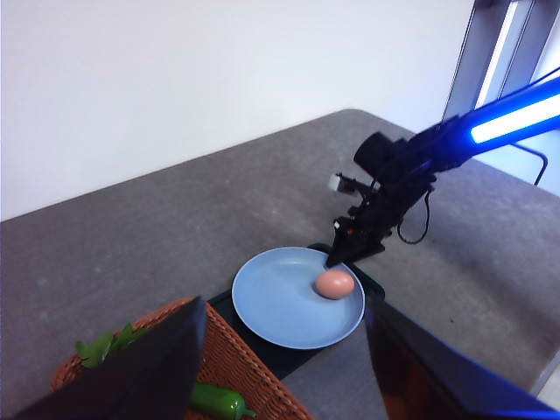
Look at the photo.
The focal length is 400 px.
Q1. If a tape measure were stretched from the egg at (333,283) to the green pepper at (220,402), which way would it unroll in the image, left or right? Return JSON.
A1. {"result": "left"}

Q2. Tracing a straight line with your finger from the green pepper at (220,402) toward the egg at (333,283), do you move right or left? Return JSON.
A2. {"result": "right"}

